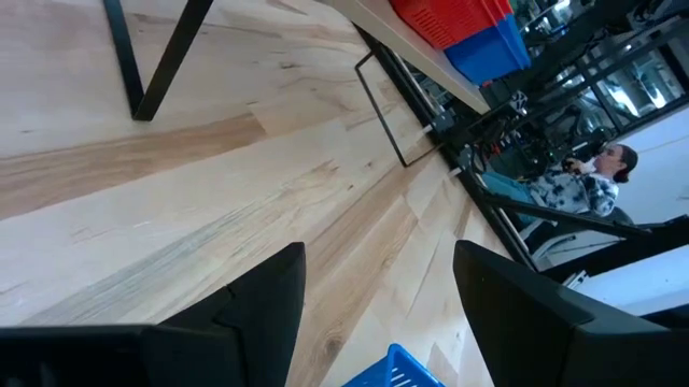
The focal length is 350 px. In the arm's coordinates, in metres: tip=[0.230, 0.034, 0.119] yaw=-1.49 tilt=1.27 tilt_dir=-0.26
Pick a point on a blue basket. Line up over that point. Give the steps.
Blue basket: pixel (489, 55)
Going straight down, the gripper lands at: (168, 361)
Offset right in the image ≈ 0.168 m
Offset up in the image ≈ 0.343 m
Image right, in the arm's axes = (cos(yaw), sin(yaw)) = (cos(-1.49), sin(-1.49)) = (0.081, -0.997)
Image up, in the arm's axes = (-sin(yaw), cos(yaw)) = (0.997, 0.081)
Move = offset right × image right + offset up × image up = 0.168 × (0.081, -0.997) + 0.343 × (0.997, 0.081) = (0.356, -0.140) m
Target = tip + move = (0.230, 0.034) + (0.356, -0.140) = (0.586, -0.106) m
Distance to move = √(0.356² + (-0.140)²) = 0.383 m
Lined up to begin with (within 0.02 m)? 0.383 ≥ 0.02, so no
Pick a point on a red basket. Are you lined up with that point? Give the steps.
Red basket: pixel (446, 20)
Going straight down, the gripper lands at: (168, 361)
Offset right in the image ≈ 0.073 m
Offset up in the image ≈ 0.277 m
Image right, in the arm's axes = (cos(yaw), sin(yaw)) = (cos(-1.49), sin(-1.49)) = (0.081, -0.997)
Image up, in the arm's axes = (-sin(yaw), cos(yaw)) = (0.997, 0.081)
Move = offset right × image right + offset up × image up = 0.073 × (0.081, -0.997) + 0.277 × (0.997, 0.081) = (0.282, -0.050) m
Target = tip + move = (0.230, 0.034) + (0.282, -0.050) = (0.512, -0.016) m
Distance to move = √(0.282² + (-0.050)²) = 0.286 m
Lined up (within 0.02 m)? 0.286 ≥ 0.02, so no
